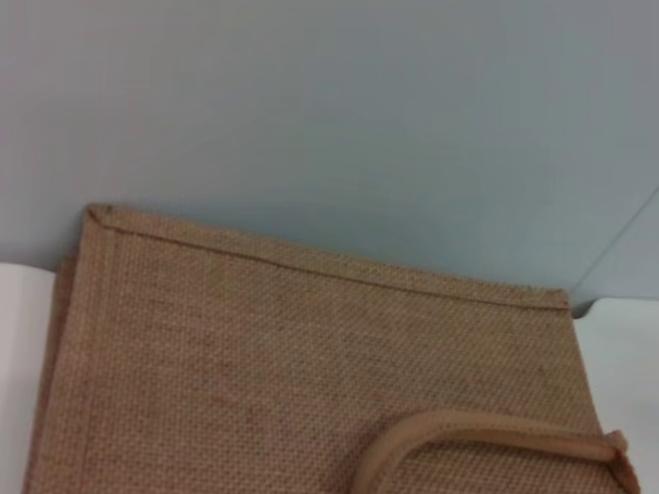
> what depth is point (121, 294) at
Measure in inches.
10.8 in.
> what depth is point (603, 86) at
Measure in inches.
13.5 in.
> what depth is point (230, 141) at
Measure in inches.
11.7 in.
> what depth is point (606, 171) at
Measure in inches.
15.5 in.
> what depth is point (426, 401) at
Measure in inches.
11.7 in.
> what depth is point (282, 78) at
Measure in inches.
11.1 in.
